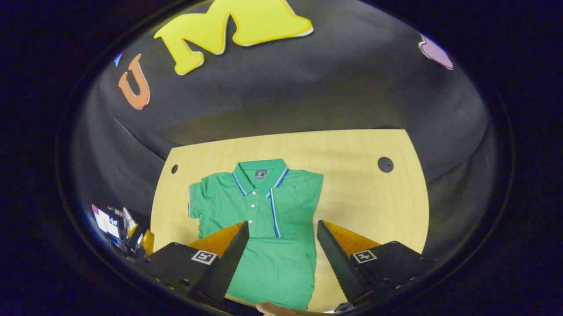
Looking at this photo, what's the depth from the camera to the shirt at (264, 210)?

0.35 m

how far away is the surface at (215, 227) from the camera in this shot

0.34 m

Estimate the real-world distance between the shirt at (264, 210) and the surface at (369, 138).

0.41 m

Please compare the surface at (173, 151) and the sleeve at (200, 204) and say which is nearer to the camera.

the sleeve at (200, 204)

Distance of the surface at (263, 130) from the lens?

0.46 m

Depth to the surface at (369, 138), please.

0.39 m

